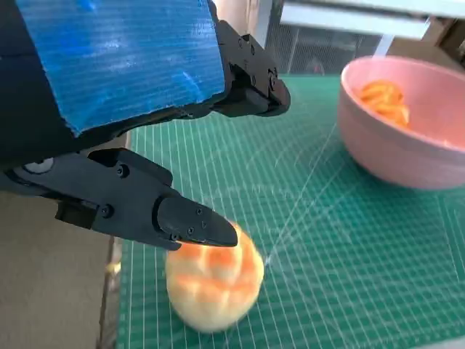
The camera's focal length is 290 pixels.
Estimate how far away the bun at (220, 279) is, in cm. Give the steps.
True span ≈ 6.8 cm
Edges: (170, 301), (262, 261)
Span in pixels = √((262 - 170)² + (301 - 261)²) = 100 px
Distance = focal length · true span / span in pixels = 290 · 6.8 / 100 = 19.7 cm
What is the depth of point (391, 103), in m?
0.330
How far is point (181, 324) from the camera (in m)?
0.207
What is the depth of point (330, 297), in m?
0.235
